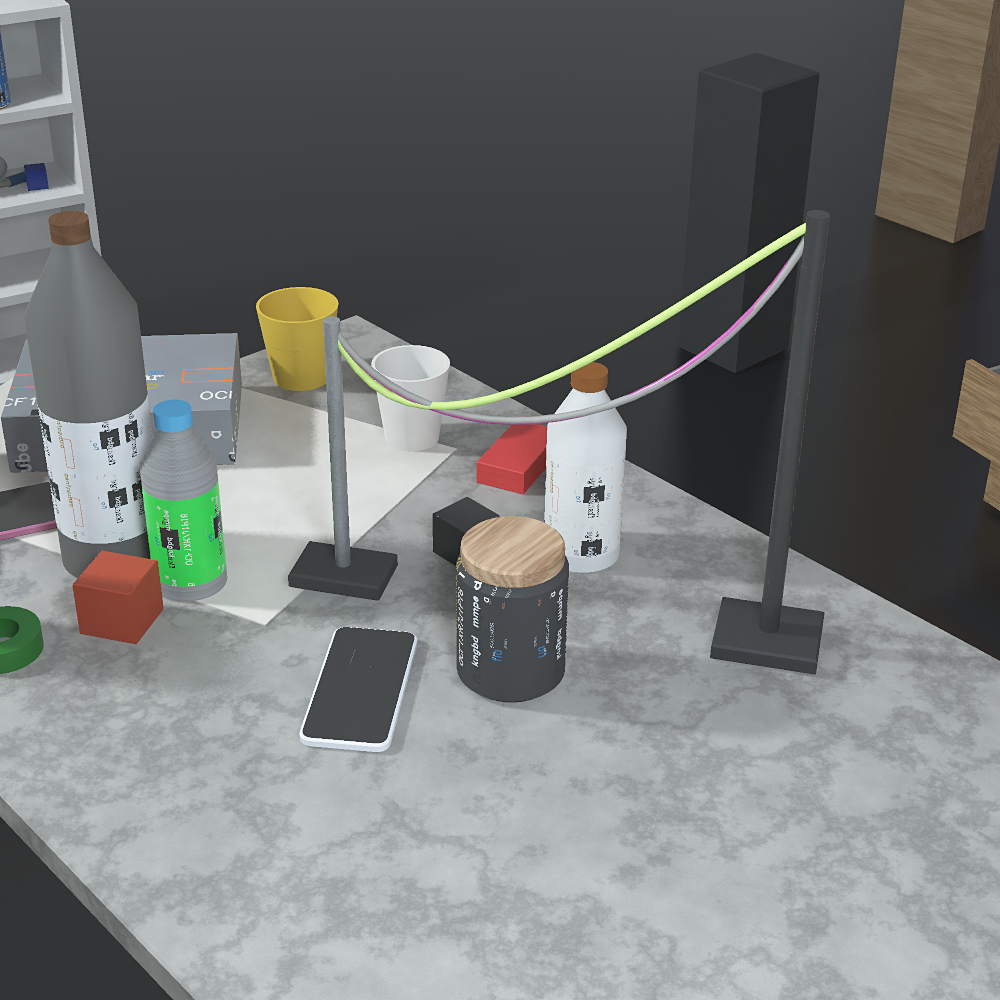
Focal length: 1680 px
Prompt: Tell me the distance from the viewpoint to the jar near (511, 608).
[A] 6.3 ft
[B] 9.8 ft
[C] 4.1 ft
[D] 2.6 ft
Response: C

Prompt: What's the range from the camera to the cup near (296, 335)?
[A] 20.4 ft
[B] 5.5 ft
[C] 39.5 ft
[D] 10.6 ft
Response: B

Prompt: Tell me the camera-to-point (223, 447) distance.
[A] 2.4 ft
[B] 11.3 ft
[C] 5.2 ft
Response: C

